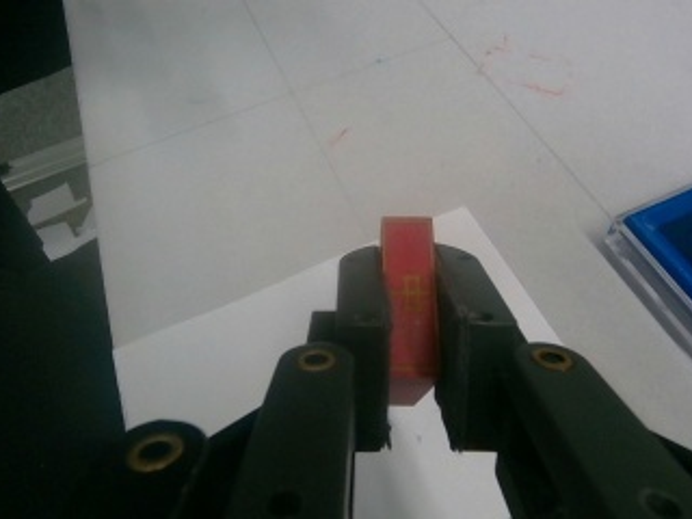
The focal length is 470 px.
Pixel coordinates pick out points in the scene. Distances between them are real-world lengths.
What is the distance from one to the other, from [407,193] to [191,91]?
0.438 feet

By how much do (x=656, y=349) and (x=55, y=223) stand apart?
1.190m

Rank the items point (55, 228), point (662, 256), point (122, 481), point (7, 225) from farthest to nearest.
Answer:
point (55, 228)
point (7, 225)
point (662, 256)
point (122, 481)

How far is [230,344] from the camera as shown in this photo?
0.579 ft

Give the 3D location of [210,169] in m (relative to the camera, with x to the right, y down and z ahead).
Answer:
(-0.063, -0.042, 0.223)

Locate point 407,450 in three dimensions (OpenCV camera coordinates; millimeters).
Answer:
(20, 62, 151)

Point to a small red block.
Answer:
[407, 310]

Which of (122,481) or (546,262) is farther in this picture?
(546,262)

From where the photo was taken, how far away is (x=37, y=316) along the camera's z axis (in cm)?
19.3

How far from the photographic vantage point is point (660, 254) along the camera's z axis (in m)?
0.157

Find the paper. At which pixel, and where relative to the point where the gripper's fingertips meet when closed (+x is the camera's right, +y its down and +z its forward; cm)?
(230, 366), offset (-5.5, 3.3, 6.0)

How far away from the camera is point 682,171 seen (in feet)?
0.629

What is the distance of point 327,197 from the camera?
20.6 centimetres

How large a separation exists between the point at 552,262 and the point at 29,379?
7.93 inches

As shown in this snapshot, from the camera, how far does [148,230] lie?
0.686 ft

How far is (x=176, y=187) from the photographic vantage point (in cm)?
22.0

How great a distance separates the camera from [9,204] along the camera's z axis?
0.380 metres

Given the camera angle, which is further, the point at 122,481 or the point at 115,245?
the point at 115,245

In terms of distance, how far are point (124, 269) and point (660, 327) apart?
0.683 feet
